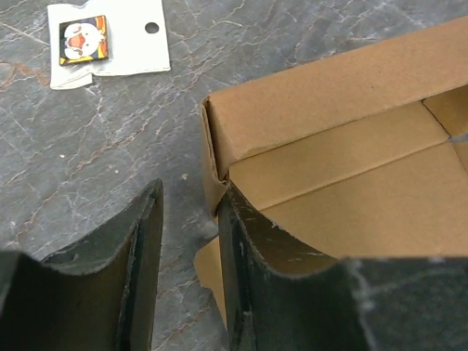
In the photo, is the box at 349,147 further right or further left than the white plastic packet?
Right.

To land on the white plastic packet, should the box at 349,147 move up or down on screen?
Up.

